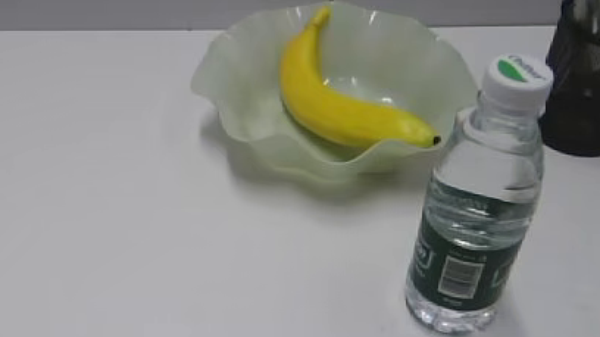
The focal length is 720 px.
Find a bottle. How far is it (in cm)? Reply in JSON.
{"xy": [483, 193], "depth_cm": 36.3}
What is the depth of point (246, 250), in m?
0.489
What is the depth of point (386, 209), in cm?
52.1
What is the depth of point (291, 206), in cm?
52.1
